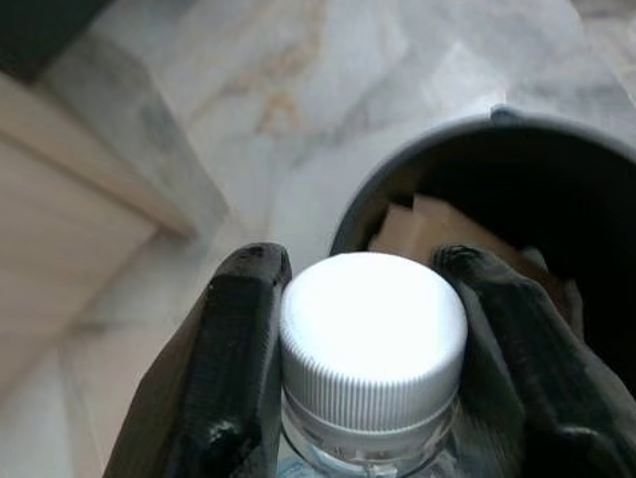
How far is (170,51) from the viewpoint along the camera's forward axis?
0.833m

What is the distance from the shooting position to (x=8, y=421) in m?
0.779

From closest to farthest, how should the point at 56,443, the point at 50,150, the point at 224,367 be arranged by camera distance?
1. the point at 224,367
2. the point at 50,150
3. the point at 56,443

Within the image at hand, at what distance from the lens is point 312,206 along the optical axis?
0.754 m

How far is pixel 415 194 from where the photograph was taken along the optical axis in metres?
0.512

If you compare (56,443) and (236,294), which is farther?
(56,443)

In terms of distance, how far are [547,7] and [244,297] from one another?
2.778 feet

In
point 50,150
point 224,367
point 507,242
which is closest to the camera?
point 224,367

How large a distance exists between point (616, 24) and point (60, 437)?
97.5 centimetres

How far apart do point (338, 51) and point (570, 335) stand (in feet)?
2.591

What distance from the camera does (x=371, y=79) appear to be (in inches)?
30.80

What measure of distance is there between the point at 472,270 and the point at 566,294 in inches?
22.47

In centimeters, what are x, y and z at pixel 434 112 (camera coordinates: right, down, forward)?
(16.4, -18.0, 75.6)

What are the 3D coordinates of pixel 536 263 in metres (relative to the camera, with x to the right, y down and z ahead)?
(0.242, 0.026, 0.596)

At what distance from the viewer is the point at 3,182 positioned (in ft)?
1.390

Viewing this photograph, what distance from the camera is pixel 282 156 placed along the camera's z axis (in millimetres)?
777

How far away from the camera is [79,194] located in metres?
0.503

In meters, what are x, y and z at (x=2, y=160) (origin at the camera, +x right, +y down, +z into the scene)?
(-0.242, -0.060, 0.408)

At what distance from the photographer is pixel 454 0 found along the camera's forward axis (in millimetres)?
790

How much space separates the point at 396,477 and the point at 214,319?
0.037m

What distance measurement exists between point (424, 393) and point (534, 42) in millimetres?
805

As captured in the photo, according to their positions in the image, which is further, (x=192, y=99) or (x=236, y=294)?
(x=192, y=99)

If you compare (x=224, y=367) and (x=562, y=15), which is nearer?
(x=224, y=367)
